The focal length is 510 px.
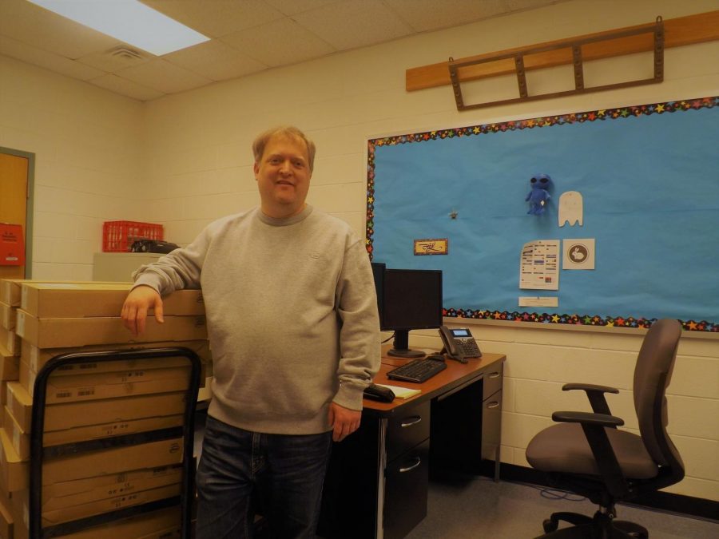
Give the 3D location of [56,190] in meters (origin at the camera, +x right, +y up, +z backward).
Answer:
(-2.39, 0.62, -4.01)

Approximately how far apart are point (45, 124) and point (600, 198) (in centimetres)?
397

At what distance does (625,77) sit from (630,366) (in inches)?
58.7

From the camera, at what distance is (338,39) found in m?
3.33

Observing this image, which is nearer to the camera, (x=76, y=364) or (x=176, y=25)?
(x=76, y=364)

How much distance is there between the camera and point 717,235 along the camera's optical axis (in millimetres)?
2434

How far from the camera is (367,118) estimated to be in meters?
3.39

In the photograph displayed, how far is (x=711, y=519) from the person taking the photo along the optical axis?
2.42 meters

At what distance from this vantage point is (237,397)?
1.35m

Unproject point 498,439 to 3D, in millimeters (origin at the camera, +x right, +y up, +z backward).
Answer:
(779, -951, -2850)

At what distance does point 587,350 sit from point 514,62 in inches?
64.3

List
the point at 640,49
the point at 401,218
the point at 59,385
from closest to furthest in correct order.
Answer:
the point at 59,385
the point at 640,49
the point at 401,218

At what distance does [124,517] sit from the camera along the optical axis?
1422 millimetres

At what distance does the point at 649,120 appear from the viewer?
101 inches

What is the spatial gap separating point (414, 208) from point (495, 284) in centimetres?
69

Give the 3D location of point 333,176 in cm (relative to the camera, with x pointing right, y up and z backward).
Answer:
(-18, 64, -350)

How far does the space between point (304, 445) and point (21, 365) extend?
858mm

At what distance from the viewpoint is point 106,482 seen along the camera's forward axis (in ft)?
4.57

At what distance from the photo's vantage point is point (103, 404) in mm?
1381

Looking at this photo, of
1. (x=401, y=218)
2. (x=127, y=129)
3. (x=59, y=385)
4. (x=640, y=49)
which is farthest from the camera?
(x=127, y=129)

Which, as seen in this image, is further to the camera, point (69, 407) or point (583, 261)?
point (583, 261)

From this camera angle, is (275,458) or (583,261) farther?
(583,261)

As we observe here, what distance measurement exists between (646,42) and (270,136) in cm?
217
